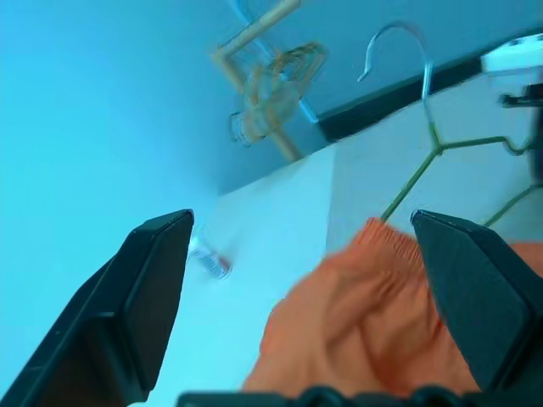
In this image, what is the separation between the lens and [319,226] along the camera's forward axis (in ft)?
1.910

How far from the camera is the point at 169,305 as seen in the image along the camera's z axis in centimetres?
8.1

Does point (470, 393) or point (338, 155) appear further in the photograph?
point (338, 155)

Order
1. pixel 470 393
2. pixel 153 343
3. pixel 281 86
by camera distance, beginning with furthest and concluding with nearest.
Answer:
pixel 281 86 → pixel 153 343 → pixel 470 393

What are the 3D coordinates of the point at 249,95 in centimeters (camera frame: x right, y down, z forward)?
(-4.9, -24.2, 74.6)

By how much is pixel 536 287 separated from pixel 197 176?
860 mm

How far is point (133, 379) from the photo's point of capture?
70mm

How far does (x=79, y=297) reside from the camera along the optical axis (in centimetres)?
6.4

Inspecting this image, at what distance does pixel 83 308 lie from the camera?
62mm

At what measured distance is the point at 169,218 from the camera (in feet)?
0.298

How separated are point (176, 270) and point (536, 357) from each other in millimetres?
80

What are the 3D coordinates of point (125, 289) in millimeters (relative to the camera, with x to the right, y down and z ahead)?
(-28, 17, 64)

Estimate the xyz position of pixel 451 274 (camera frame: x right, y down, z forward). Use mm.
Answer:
(47, 18, 85)

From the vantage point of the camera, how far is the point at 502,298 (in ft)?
0.219

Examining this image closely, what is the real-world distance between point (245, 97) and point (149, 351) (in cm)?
73.3

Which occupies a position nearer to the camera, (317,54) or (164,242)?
(164,242)

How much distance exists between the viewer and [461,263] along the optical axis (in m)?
0.080

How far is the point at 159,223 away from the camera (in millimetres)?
85

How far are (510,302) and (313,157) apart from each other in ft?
2.504

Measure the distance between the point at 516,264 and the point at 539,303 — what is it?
1.1 cm

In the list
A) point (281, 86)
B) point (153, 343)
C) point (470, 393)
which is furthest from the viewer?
point (281, 86)
